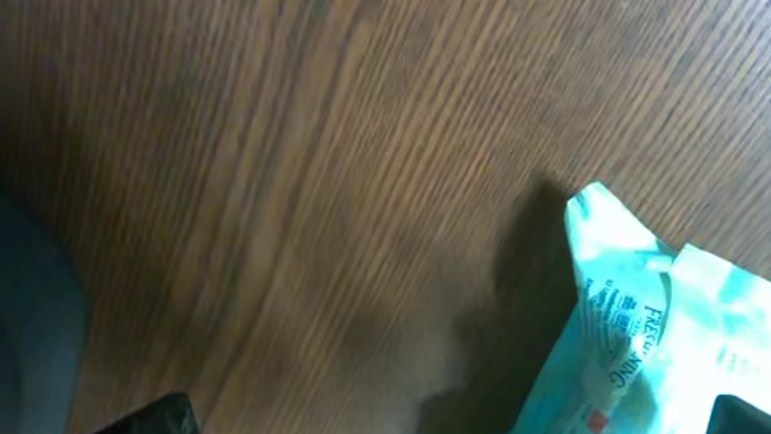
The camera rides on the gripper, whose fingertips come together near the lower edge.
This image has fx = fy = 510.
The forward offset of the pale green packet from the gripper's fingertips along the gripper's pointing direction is 2.9 cm.
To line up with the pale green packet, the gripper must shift right.
